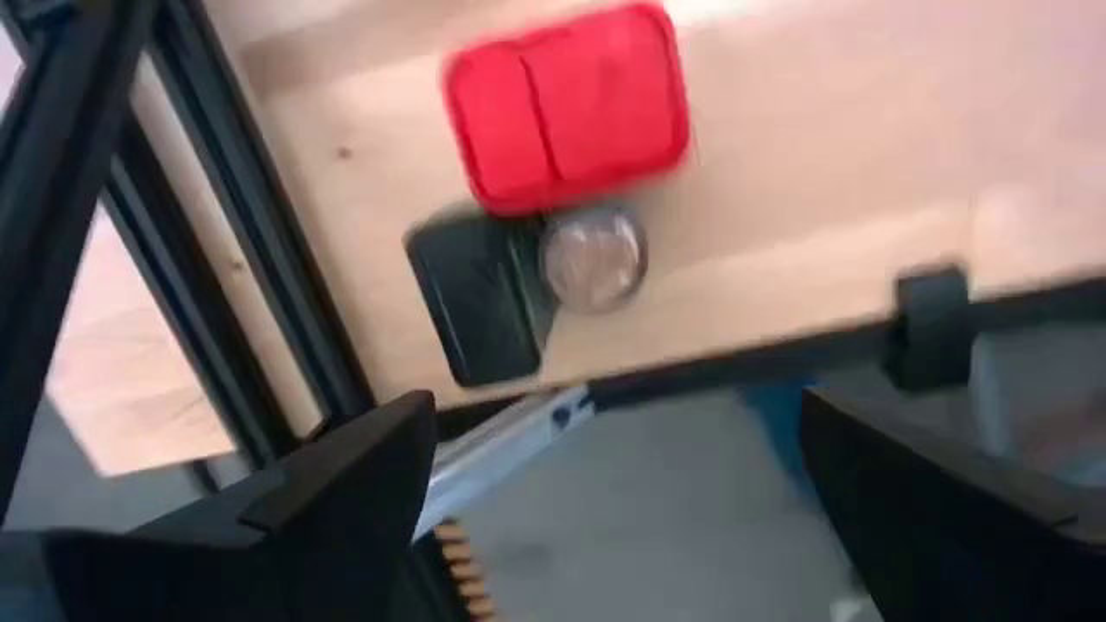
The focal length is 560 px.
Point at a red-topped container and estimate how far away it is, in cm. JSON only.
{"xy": [565, 102], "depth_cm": 15.5}
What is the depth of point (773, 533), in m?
0.293
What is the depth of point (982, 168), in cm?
21.8
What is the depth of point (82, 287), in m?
0.295
